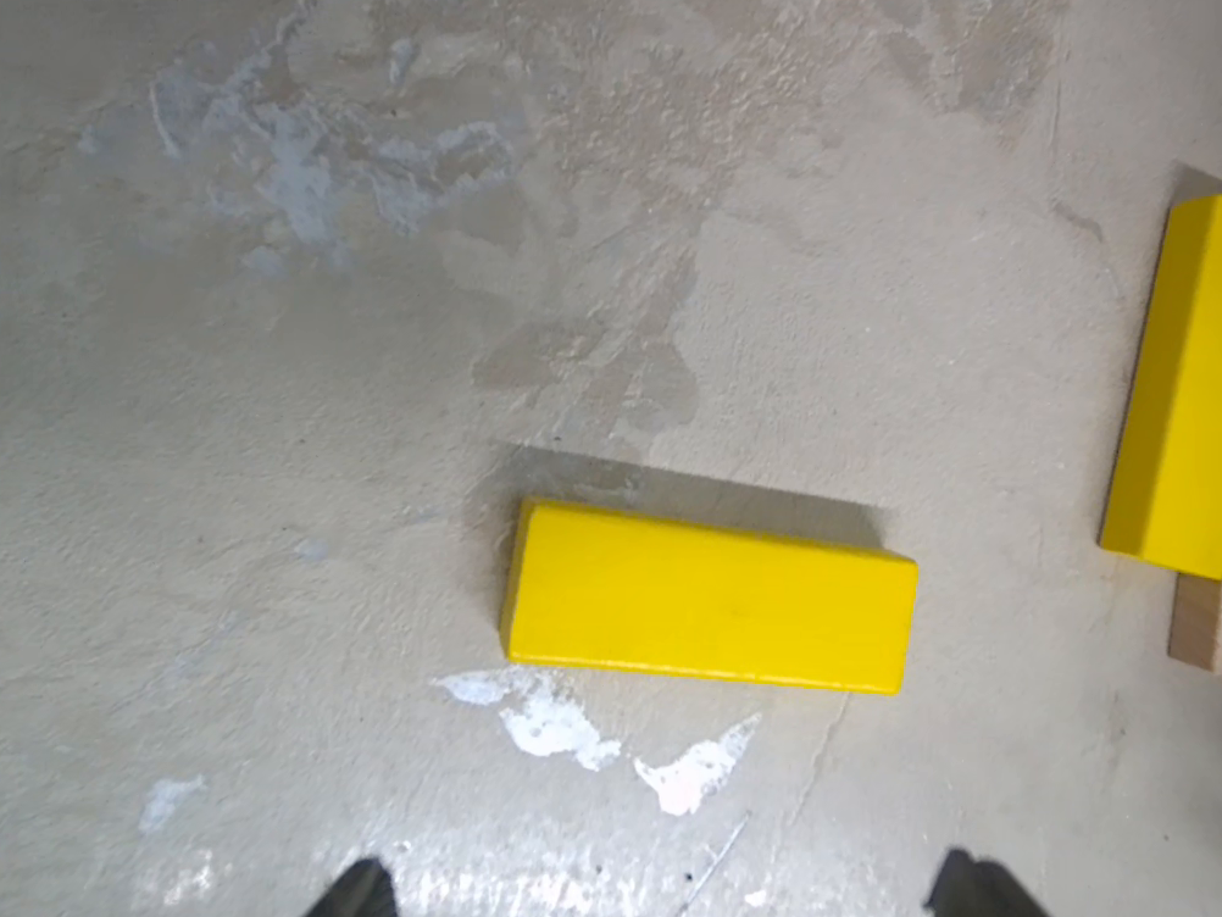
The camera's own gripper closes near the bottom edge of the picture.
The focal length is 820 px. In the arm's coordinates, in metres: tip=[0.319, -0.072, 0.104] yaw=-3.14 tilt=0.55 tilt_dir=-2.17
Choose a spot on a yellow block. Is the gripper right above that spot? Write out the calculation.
Yellow block: pixel (638, 594)
Spot straight below the gripper: (558, 677)
Offset right in the picture ≈ 0.014 m
Offset up in the picture ≈ 0.019 m
Picture right, in the arm's axes = (cos(yaw), sin(yaw)) = (cos(-3.14), sin(-3.14)) = (-1.000, -0.002)
Picture up, in the arm's axes = (-sin(yaw), cos(yaw)) = (0.002, -1.000)
Move = offset right × picture right + offset up × picture up = 0.014 × (-1.000, -0.002) + 0.019 × (0.002, -1.000) = (-0.014, -0.019) m
Target = tip + move = (0.319, -0.072) + (-0.014, -0.019) = (0.305, -0.091) m
Length of the move = √((-0.014)² + (-0.019)²) = 0.024 m
Lined up (within 0.02 m)? 0.024 ≥ 0.02, so no
